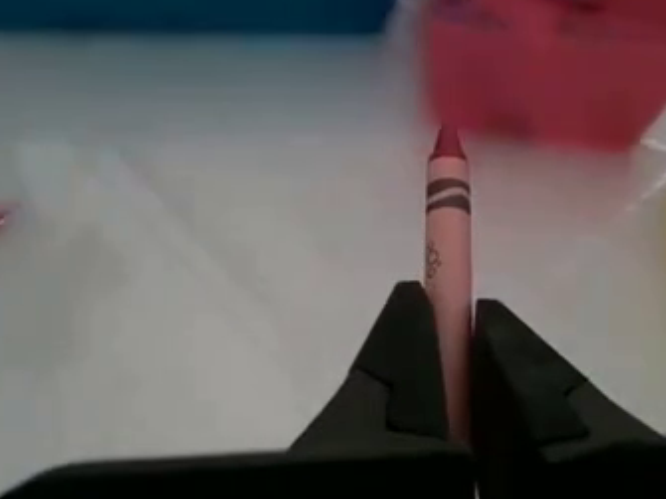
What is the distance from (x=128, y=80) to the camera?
0.320m

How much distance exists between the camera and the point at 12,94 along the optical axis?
1.016 ft

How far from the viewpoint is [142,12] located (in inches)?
13.27

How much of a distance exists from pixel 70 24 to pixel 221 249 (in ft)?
0.568

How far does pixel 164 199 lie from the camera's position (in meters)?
0.270

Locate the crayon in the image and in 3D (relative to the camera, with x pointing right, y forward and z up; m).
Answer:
(446, 259), at (0.018, 0.099, -0.002)

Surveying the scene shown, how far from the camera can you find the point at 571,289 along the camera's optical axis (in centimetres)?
25.4

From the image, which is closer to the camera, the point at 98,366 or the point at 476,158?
the point at 98,366

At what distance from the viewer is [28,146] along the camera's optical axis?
0.951ft

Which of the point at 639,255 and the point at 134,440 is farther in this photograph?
the point at 639,255

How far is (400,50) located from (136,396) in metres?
0.226

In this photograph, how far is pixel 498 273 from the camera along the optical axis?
0.259m

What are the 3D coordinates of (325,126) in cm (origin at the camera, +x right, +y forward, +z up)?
(-0.3, 30.2, 5.8)

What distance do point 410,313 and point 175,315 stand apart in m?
0.156

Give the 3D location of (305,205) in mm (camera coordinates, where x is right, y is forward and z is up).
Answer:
(-11, 268, 18)

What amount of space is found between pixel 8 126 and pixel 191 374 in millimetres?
158

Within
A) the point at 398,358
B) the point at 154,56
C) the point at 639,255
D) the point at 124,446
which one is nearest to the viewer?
the point at 398,358

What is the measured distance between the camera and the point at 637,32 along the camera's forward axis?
0.333 meters
